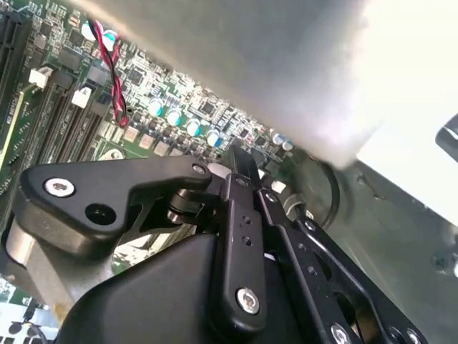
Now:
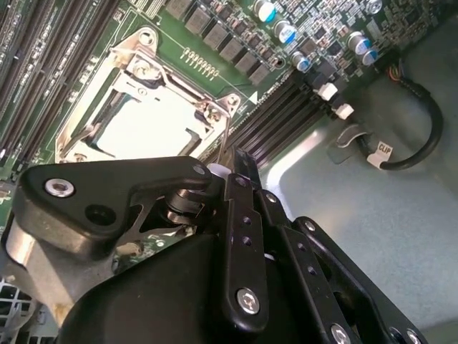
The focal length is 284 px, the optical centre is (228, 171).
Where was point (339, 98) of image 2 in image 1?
[269, 177]
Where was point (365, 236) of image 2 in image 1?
hidden
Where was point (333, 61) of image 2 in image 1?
[263, 149]
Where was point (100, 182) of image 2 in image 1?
on the gripper
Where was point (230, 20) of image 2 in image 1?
[172, 135]
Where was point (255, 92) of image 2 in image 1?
hidden
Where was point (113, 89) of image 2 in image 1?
hidden
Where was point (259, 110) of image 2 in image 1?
hidden
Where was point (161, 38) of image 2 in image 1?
[125, 153]
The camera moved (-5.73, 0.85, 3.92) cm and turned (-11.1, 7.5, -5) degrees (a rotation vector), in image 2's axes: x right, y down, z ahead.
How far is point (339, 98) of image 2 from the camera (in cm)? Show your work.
Same point in image 1: (269, 177)
Lens distortion: small
With the camera's turn undone = (269, 177) rotated by (11.1, -7.5, 5) degrees = (234, 124)
Shift in x = 234 - 339 = -105 px
Pixels from centre = 234 - 228 = 6 px
Depth = (focal length · move right - pixels from centre · move ahead) / shift = (284 · (-5.73) - 6 · 3.92) / (-105) = (-1627.32 - 23.52) / (-105) = -1650.84 / (-105) = 15.7 cm
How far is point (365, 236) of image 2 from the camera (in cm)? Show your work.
Same point in image 1: hidden, so can't triangulate
Estimated depth ≈ 14.9 cm
